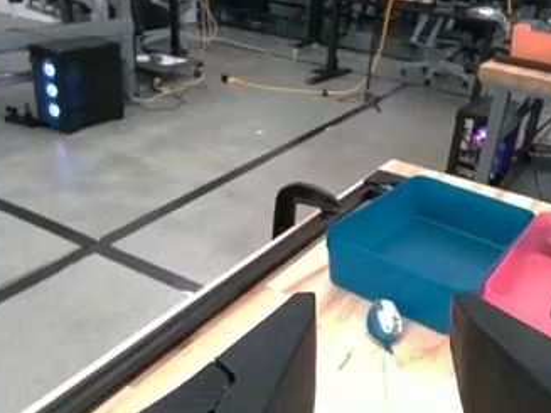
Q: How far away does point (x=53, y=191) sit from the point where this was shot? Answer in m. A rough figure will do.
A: 2.7
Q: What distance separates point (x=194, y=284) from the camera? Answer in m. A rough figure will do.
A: 2.1
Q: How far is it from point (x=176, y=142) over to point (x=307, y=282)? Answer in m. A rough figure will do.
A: 2.8
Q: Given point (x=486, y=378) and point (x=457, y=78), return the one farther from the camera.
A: point (x=457, y=78)
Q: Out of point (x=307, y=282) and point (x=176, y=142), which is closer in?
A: point (x=307, y=282)
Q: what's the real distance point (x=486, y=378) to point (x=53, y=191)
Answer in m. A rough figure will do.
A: 2.9
